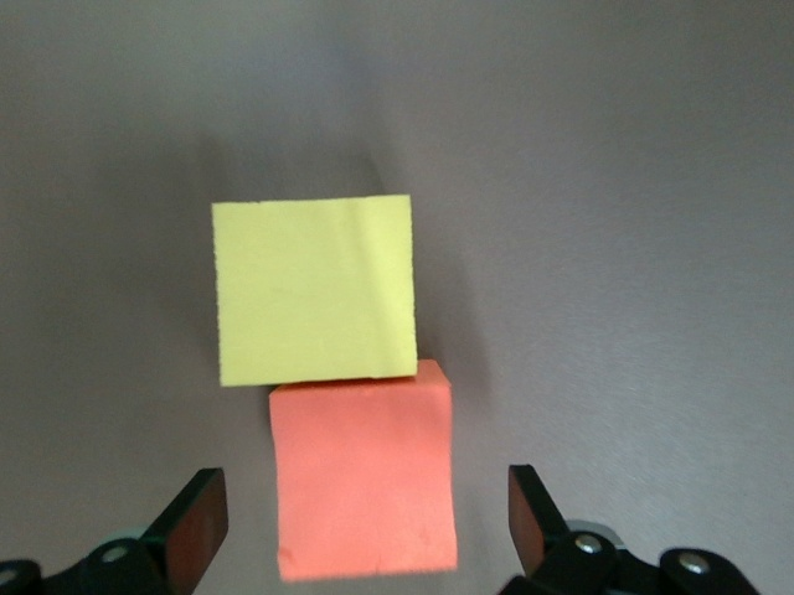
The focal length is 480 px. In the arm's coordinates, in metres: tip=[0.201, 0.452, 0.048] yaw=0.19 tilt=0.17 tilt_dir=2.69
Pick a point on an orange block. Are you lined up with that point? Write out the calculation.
Orange block: pixel (362, 445)
Where the gripper would land: (368, 474)
Offset right in the picture ≈ 0.001 m
Offset up in the picture ≈ 0.014 m
Picture right, in the arm's axes = (cos(yaw), sin(yaw)) = (cos(0.19), sin(0.19)) = (0.982, 0.189)
Picture up, in the arm's axes = (-sin(yaw), cos(yaw)) = (-0.189, 0.982)
Move = offset right × picture right + offset up × picture up = 0.001 × (0.982, 0.189) + 0.014 × (-0.189, 0.982) = (-0.002, 0.014) m
Target = tip + move = (0.201, 0.452) + (-0.002, 0.014) = (0.199, 0.466) m
Distance to move = √((-0.002)² + 0.014²) = 0.014 m
Lined up (within 0.02 m)? 0.014 < 0.02, so yes
